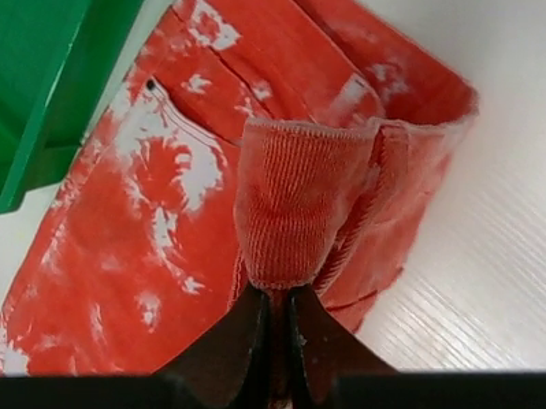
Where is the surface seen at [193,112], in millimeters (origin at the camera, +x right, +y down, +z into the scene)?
(-53, -61, 357)

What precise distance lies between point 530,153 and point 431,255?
78mm

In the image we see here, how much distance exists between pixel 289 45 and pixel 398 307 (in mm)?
170

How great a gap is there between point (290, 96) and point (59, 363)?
314mm

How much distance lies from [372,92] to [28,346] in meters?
0.371

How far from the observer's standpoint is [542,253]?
282mm

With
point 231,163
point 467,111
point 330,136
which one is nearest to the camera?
point 330,136

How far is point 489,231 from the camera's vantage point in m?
0.293

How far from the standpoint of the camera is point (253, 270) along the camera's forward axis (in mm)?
131

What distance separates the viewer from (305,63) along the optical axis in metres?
0.310

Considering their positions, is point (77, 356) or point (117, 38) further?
point (77, 356)

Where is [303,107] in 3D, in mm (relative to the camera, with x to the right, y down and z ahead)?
(18, -58, 319)

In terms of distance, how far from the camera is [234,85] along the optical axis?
0.339 meters

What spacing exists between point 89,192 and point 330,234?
1.045ft

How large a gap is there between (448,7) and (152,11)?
19.5cm

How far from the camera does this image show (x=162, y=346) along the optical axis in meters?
0.403

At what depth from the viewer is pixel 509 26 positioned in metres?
0.271

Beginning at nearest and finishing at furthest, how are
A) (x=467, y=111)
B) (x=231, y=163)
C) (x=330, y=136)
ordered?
(x=330, y=136)
(x=467, y=111)
(x=231, y=163)

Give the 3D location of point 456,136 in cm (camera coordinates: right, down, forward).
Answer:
(9.6, -3.6, 27.8)

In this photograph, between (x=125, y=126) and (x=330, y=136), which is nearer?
(x=330, y=136)

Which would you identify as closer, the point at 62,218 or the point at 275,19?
the point at 275,19

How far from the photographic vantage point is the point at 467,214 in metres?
0.297

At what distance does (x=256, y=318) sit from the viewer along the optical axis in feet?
0.346
